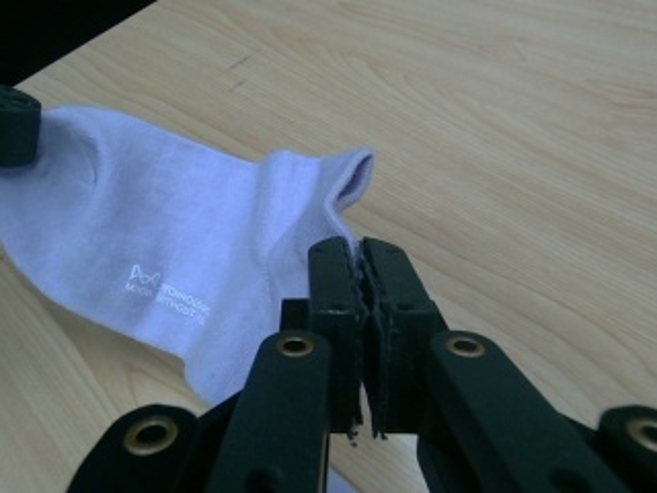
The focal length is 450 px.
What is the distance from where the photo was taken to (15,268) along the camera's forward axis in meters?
0.231

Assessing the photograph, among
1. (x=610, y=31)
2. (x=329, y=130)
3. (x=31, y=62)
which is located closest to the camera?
(x=329, y=130)

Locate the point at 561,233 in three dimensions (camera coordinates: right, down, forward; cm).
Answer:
(10.4, -0.6, 20.3)

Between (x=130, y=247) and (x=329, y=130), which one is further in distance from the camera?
(x=329, y=130)

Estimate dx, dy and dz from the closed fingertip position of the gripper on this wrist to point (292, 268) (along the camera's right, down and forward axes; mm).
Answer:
(-16, 0, 23)

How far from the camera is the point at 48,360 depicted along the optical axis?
19.6 centimetres

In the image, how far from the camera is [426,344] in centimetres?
7.6

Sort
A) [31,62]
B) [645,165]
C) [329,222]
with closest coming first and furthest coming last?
[329,222] → [645,165] → [31,62]

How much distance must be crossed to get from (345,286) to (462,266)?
0.126m

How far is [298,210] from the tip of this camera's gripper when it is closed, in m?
0.045

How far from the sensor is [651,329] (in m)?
0.173

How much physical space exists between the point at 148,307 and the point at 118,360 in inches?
1.71

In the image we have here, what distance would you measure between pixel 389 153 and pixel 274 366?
198 millimetres

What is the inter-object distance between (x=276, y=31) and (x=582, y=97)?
0.216m

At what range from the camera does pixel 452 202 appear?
221 mm

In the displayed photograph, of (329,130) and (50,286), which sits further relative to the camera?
(329,130)

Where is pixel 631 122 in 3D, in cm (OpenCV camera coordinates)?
(15.8, -6.5, 23.7)

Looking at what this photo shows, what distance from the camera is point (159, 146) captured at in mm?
173

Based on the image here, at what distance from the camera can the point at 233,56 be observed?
32.5cm

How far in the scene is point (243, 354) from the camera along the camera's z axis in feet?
0.448

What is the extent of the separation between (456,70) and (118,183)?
21.5cm

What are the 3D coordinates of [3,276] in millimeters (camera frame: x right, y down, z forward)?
(-172, 16, 229)

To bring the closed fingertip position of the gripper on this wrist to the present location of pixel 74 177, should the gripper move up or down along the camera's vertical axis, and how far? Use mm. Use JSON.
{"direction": "up", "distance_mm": 33}

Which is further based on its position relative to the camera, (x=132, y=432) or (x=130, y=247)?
(x=130, y=247)

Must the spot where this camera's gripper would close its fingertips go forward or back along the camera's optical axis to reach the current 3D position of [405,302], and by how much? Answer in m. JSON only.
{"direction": "back", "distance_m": 0.034}

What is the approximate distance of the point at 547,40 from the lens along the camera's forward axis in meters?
0.288
